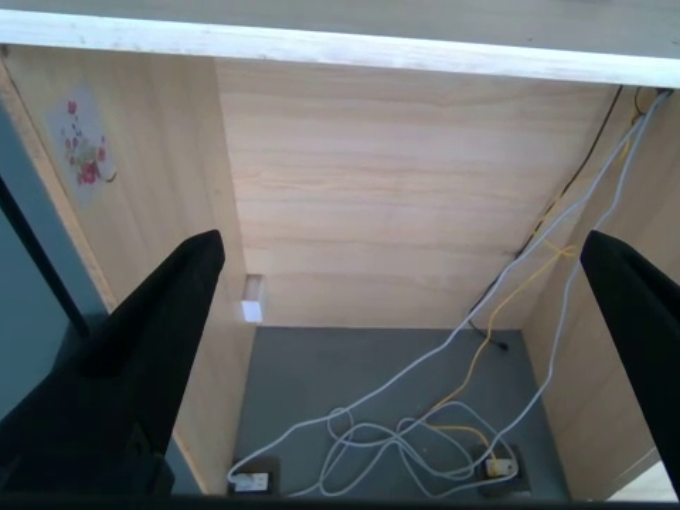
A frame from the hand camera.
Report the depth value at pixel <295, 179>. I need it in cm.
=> Around 97.2 centimeters
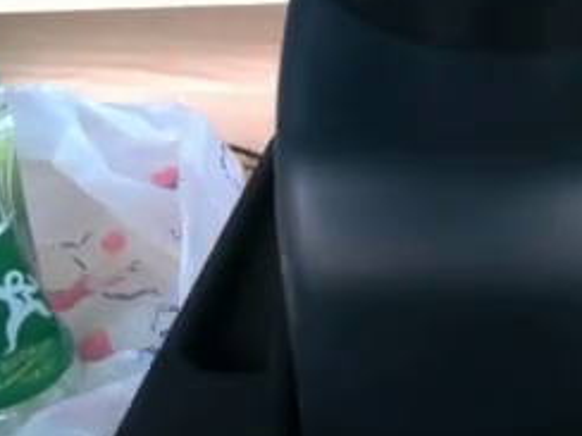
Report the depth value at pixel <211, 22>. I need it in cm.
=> Around 67.3 centimeters
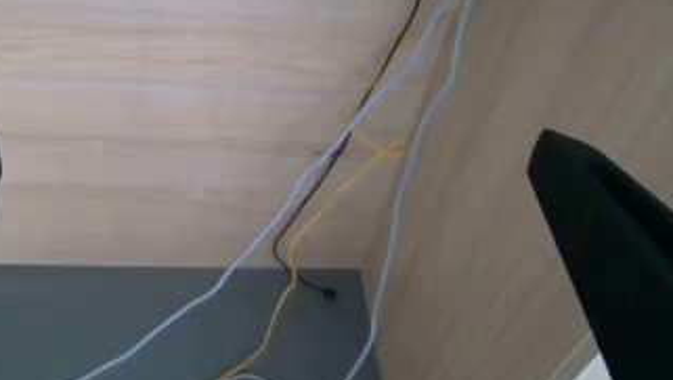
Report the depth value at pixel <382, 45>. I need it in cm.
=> Around 101.9 centimeters
